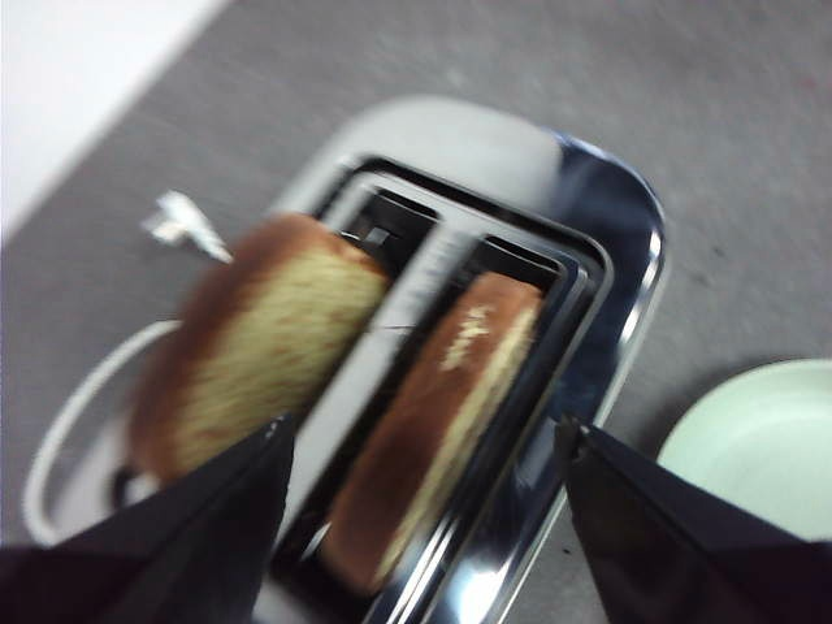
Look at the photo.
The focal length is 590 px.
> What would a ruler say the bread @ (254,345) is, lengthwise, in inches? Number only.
4.1
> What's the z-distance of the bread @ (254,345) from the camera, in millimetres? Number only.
206
